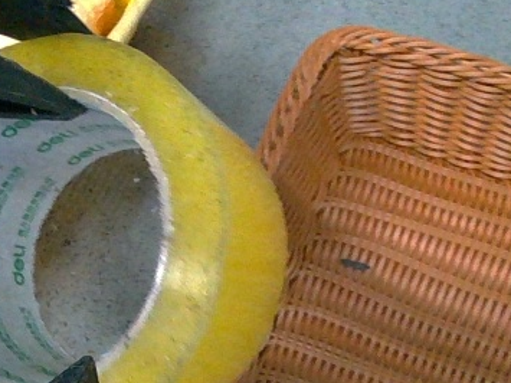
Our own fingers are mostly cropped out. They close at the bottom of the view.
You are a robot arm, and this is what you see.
Question: Checking alignment with the tape at pixel <205, 251>: does the arm go left or right?
Answer: left

Question: the basket at pixel <480, 323> less than 4.9 inches from the end effector fingertips
Answer yes or no.
Answer: No.

Question: Would moving the gripper 1.9 inches in its pointing direction leave it still before the tape at pixel <205, 251>? Answer yes or no.
Answer: No.

